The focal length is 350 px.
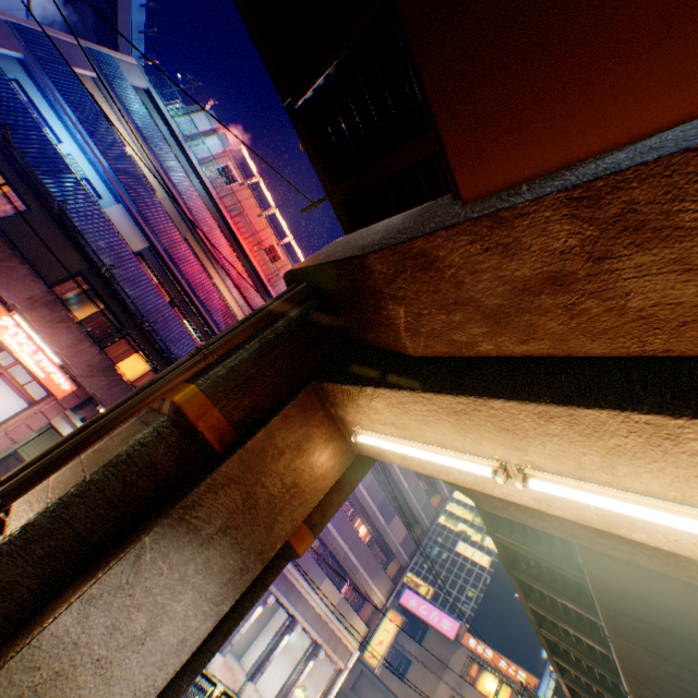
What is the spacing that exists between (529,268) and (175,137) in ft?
86.0

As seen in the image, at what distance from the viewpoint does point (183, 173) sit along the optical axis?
20641mm

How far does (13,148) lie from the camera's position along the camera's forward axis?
12.4 metres

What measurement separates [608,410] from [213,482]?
411 cm

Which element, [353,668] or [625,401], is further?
[353,668]

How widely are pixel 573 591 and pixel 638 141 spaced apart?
11982 mm

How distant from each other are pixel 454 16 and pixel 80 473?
19.6ft

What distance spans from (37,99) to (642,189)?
22.2 m

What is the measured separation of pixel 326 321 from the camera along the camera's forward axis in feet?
19.1

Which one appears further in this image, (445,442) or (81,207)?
(81,207)

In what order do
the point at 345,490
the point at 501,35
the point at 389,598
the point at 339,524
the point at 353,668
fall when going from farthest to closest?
the point at 353,668 → the point at 389,598 → the point at 339,524 → the point at 345,490 → the point at 501,35

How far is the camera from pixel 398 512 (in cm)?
2814

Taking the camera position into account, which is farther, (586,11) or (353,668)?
(353,668)

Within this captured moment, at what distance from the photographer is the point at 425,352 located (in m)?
4.28

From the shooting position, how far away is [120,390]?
1419 centimetres

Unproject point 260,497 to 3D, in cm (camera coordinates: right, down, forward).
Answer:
(-118, 198, 465)

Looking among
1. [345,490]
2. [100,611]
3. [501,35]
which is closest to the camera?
[501,35]

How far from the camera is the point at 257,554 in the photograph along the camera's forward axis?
4621 mm

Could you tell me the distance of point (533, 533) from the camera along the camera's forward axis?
31.6ft

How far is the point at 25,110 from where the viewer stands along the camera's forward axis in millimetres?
13219

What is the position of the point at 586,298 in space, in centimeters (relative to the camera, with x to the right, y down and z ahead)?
(186, -40, 274)

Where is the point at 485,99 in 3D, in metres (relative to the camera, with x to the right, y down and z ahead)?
(1.22, -2.22, 3.11)

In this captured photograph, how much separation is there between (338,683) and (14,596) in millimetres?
26601
